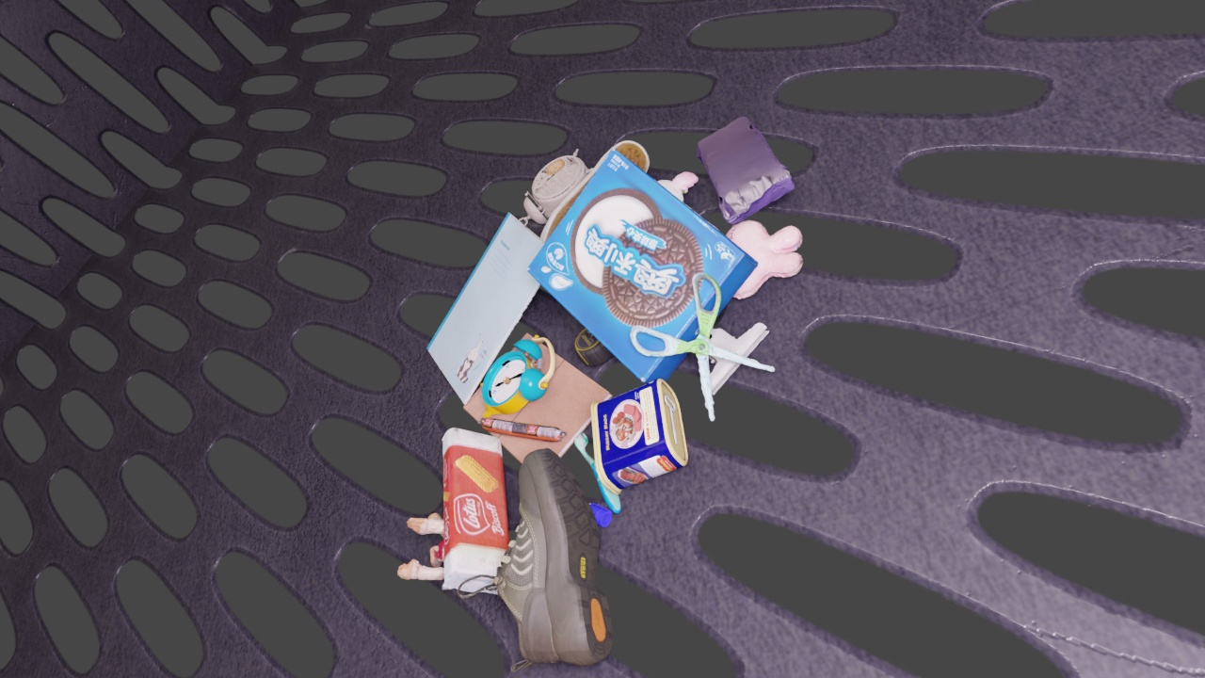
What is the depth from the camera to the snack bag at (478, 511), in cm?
105.7
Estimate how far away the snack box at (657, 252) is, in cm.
107.3
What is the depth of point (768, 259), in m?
1.034
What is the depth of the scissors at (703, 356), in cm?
99.3
